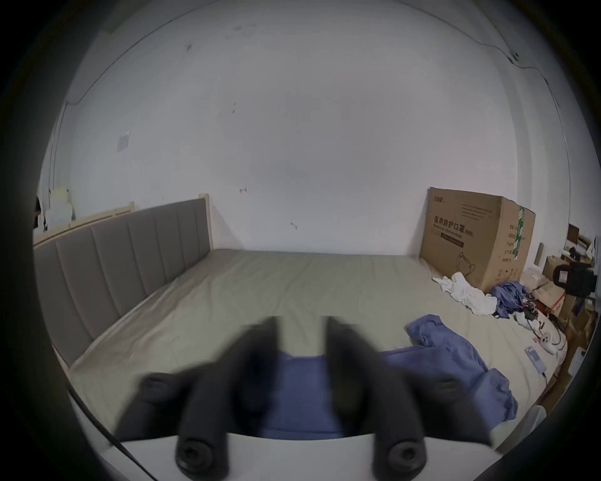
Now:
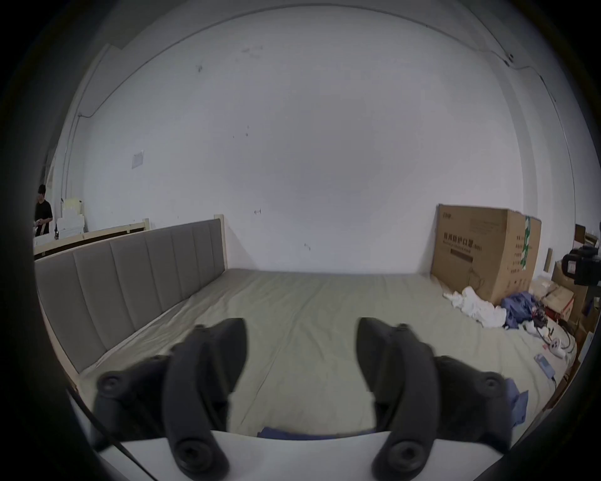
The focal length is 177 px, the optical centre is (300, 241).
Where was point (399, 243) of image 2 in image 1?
[388, 224]
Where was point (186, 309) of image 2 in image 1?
[169, 292]
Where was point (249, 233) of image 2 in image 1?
[235, 212]
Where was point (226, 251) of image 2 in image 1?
[211, 232]
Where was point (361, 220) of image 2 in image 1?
[349, 200]
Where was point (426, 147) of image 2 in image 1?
[419, 129]
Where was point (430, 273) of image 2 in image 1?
[419, 256]
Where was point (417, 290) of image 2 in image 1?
[406, 273]
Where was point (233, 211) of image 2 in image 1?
[218, 190]
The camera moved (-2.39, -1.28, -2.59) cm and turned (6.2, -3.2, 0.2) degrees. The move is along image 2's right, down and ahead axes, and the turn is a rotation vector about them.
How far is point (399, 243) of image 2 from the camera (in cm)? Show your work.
In image 1: (388, 224)
Lens distortion: too large to triangulate
Depth by eye ≈ 108.0 cm
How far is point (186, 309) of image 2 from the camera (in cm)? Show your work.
In image 1: (169, 292)
Lens distortion: too large to triangulate
Depth by eye ≈ 63.8 cm
